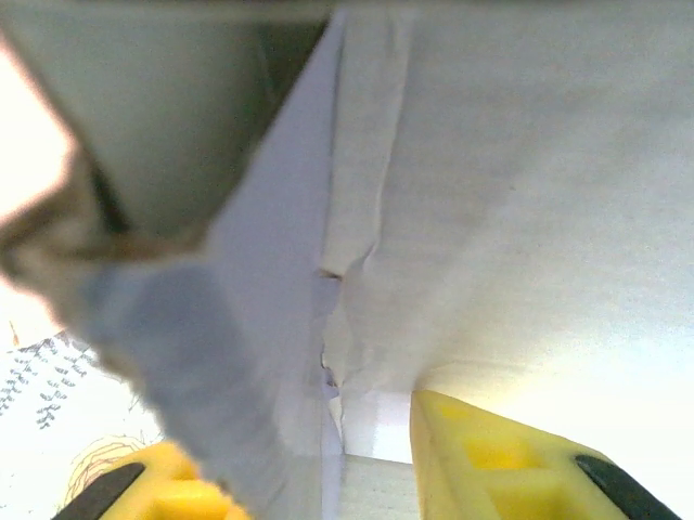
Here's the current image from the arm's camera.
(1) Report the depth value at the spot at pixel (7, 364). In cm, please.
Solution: 16.8 centimeters.
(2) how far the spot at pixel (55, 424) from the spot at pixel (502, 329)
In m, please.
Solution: 0.163 meters.
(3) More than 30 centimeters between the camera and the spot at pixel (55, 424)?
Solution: No.
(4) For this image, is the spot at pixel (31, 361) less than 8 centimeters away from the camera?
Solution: No.
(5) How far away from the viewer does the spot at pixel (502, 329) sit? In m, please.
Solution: 0.109 meters.
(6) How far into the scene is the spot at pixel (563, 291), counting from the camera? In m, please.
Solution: 0.101 meters.
